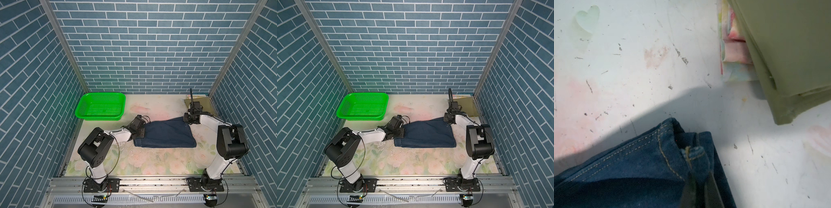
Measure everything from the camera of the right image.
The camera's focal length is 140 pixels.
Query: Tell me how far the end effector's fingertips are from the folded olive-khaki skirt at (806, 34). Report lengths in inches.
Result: 4.8 inches
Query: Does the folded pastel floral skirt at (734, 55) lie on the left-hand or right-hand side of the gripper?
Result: Right
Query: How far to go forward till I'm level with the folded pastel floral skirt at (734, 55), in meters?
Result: 0.073 meters
